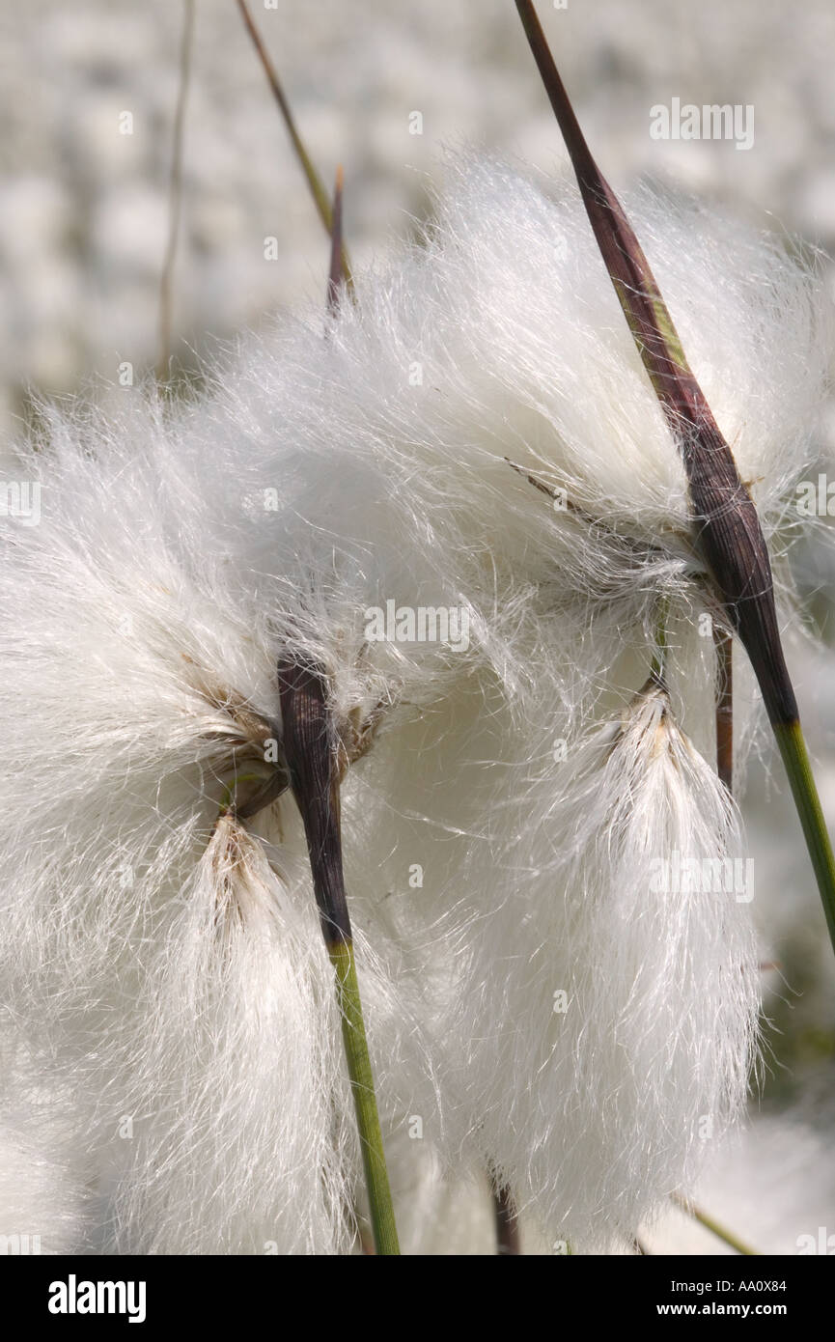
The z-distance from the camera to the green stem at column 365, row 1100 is 11.5 centimeters.
